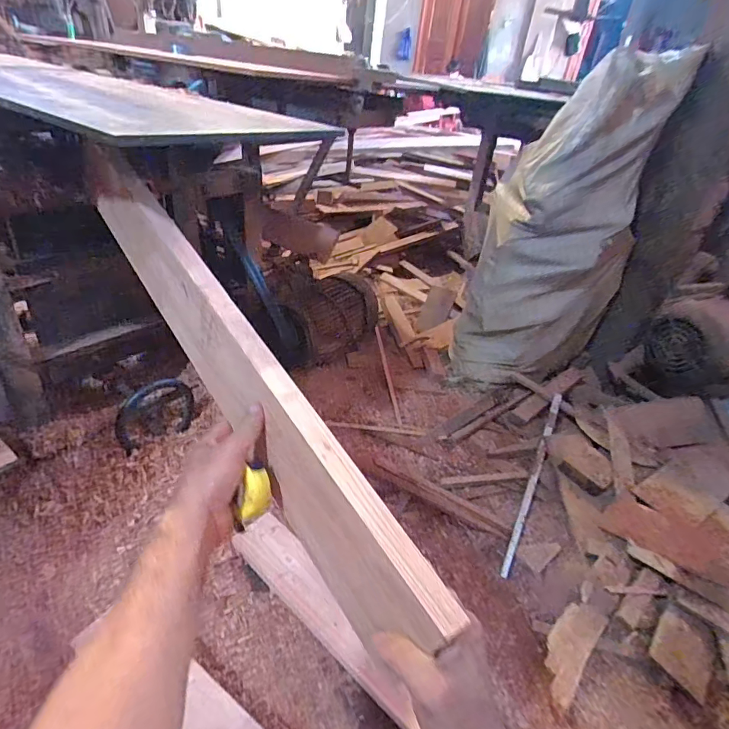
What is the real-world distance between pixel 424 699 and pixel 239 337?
1.152 feet

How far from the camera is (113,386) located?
1147mm

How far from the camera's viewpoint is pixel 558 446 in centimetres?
112.0

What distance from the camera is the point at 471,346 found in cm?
136.0

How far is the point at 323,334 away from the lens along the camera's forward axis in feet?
4.408

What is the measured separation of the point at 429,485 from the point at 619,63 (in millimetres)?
981

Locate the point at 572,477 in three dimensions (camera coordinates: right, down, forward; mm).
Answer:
(476, 259, 1058)

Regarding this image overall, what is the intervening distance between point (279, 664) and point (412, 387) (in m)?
0.800

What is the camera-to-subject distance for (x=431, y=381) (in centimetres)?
139.0

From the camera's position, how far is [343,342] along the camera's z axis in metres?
1.360

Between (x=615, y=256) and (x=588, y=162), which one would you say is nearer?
(x=588, y=162)

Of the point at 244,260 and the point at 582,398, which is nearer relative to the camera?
the point at 244,260

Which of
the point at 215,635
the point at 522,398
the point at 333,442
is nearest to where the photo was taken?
the point at 333,442

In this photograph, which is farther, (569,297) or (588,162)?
(569,297)

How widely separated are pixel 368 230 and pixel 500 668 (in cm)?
174.3

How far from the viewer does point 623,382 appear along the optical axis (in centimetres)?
148.1

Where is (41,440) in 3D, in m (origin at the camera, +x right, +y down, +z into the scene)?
(-0.718, 0.168, 1.003)

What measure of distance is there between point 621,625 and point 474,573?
0.276m

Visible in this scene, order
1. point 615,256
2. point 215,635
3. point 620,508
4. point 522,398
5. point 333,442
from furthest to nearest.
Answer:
point 522,398
point 615,256
point 620,508
point 215,635
point 333,442

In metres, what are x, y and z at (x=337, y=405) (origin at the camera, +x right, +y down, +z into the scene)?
(-0.077, 0.116, 1.282)

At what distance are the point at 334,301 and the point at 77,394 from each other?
70.3cm

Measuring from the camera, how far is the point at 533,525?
1.037 meters

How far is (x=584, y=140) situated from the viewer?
101.7 centimetres
